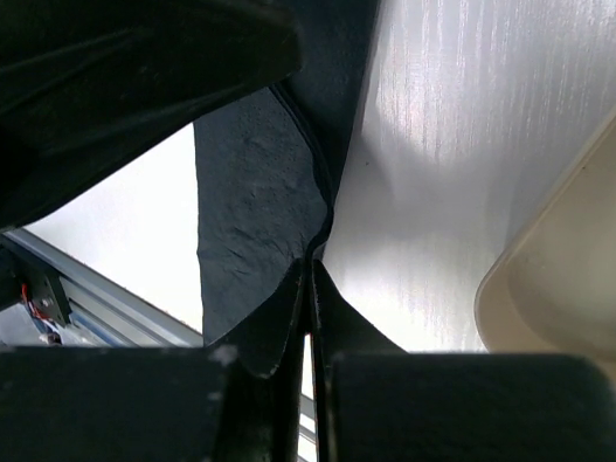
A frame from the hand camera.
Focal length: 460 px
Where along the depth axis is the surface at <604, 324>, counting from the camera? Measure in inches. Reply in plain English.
The surface at <604, 324> appears at a camera distance of 5.0 in.
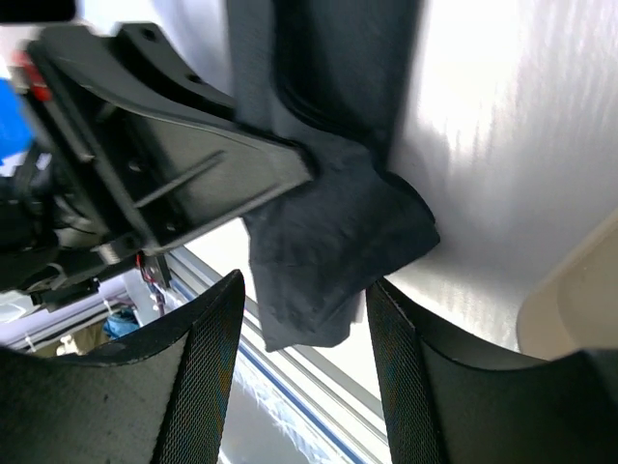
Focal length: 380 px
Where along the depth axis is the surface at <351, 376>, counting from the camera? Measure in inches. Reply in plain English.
The surface at <351, 376> appears at a camera distance of 8.7 in.
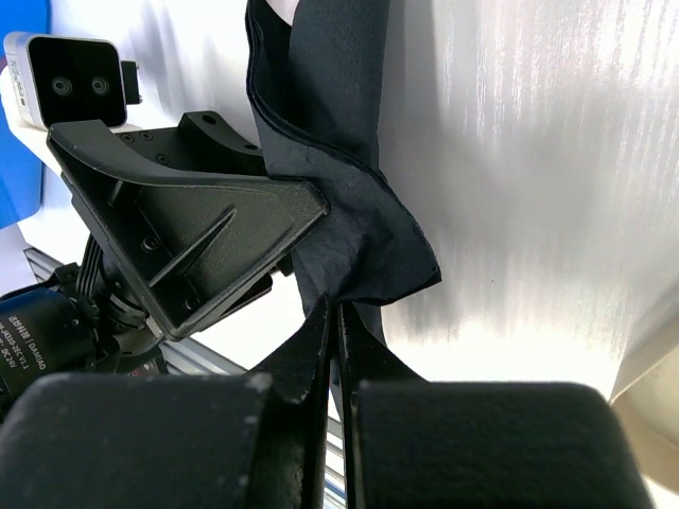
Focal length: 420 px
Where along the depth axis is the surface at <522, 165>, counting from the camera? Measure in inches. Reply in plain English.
The surface at <522, 165> appears at a camera distance of 5.5 in.
